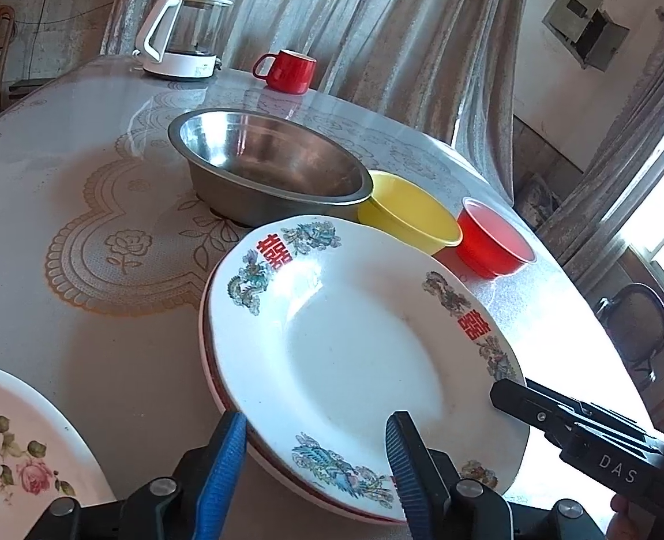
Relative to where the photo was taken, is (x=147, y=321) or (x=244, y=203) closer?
(x=147, y=321)

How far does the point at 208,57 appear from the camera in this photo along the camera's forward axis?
0.521 metres

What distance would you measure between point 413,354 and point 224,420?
0.152 m

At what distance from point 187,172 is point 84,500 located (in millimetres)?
278

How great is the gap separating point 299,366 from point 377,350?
0.183 feet

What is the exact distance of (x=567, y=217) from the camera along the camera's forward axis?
6.927ft

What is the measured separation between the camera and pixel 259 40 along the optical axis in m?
1.491

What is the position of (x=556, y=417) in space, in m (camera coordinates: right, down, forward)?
(0.116, 0.070, 0.143)

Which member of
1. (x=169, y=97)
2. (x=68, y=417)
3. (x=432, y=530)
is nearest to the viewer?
(x=432, y=530)

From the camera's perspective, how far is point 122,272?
18.7 centimetres

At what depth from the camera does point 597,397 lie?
0.332 metres

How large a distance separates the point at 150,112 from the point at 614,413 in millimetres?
551

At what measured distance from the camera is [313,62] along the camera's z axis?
0.646 m

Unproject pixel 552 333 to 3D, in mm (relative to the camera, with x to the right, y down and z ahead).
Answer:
(279, 68, 381)

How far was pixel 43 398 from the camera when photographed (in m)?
0.092

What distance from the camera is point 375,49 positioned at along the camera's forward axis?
1.619 metres

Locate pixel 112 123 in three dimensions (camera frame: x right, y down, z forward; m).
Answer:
(-0.245, -0.181, 0.327)

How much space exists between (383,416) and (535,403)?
0.285 ft

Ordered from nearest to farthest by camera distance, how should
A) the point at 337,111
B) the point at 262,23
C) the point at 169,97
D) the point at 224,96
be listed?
the point at 169,97 < the point at 224,96 < the point at 337,111 < the point at 262,23

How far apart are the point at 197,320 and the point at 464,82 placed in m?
1.917

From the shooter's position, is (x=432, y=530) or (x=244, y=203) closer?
(x=432, y=530)

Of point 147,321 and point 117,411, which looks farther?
point 147,321

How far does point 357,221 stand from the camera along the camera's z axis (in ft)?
1.141
